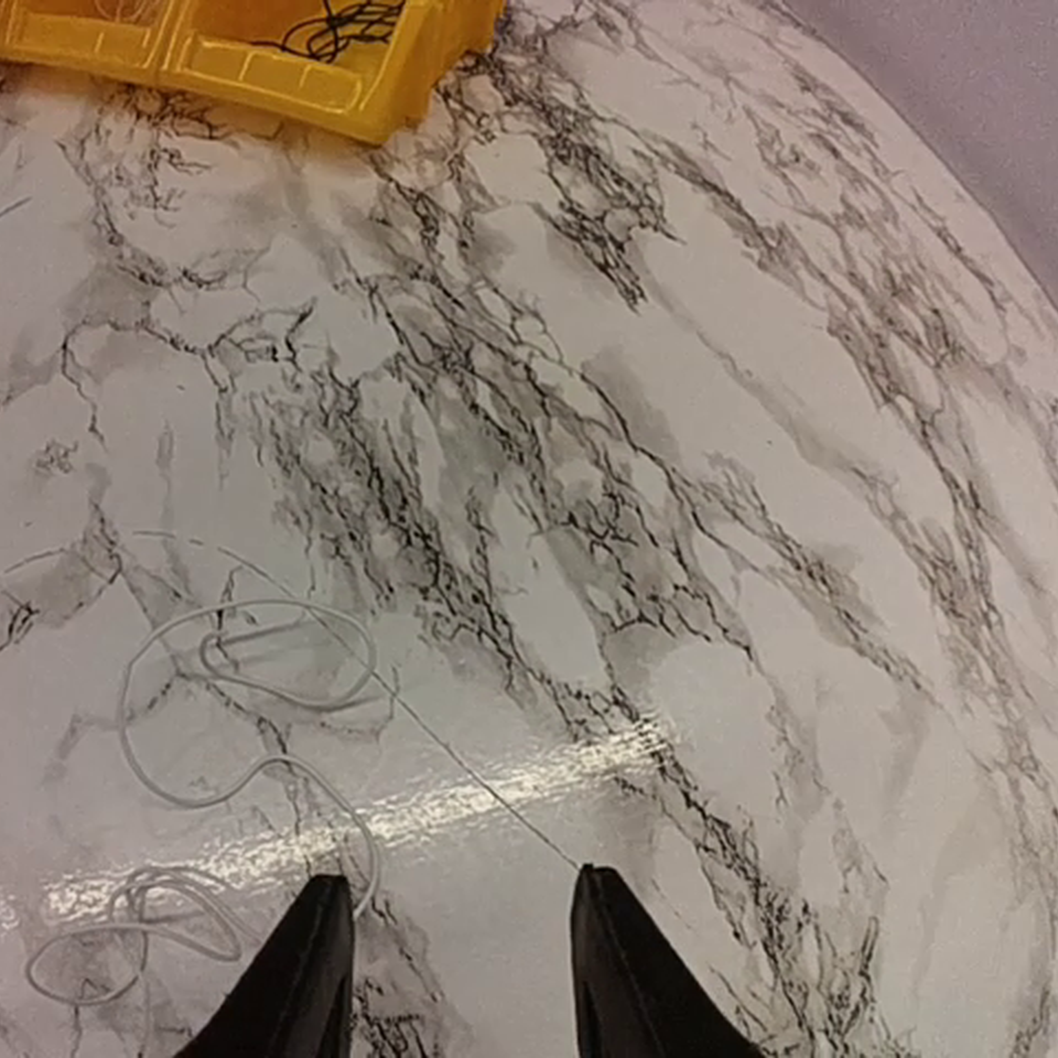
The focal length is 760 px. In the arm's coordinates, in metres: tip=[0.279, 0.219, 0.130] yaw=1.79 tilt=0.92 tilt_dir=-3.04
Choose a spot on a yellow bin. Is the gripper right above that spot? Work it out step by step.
Yellow bin: at (223, 49)
Going straight down, the gripper lands at: (403, 891)
Error right in the picture: about -0.097 m
Error up in the picture: about 0.335 m
Picture right, in the arm's axes = (cos(yaw), sin(yaw)) = (cos(1.79), sin(1.79)) = (-0.217, 0.976)
Picture up, in the arm's axes = (-sin(yaw), cos(yaw)) = (-0.976, -0.217)
Move = error right * picture right + error up * picture up = -0.097 * (-0.217, 0.976) + 0.335 * (-0.976, -0.217) = (-0.306, -0.167) m
New position = tip + move = (0.279, 0.219) + (-0.306, -0.167) = (-0.027, 0.052) m
Length of the move = sqrt((-0.306)^2 + (-0.167)^2) = 0.349 m
Lined up (within 0.02 m)? 0.349 >= 0.02, so no
